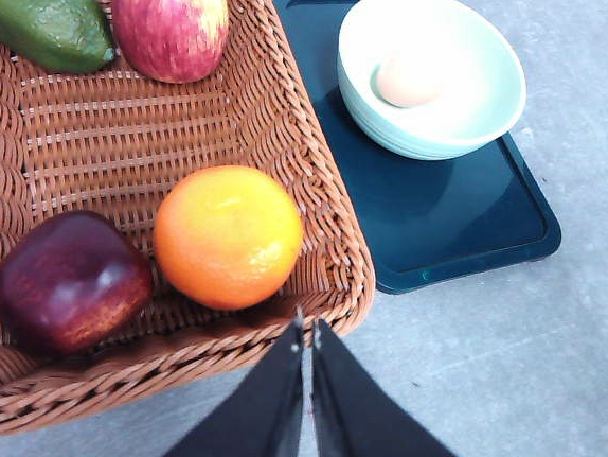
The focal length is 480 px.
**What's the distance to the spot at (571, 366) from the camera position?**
around 0.323 meters

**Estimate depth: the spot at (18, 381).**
around 0.206 meters

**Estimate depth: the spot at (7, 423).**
around 0.185 meters

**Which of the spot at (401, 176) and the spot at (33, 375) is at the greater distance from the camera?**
the spot at (401, 176)

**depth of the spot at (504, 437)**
around 0.292 meters

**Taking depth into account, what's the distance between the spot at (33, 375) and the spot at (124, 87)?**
around 0.192 meters

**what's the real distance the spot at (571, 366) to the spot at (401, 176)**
around 0.172 meters

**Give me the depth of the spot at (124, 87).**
around 0.322 meters

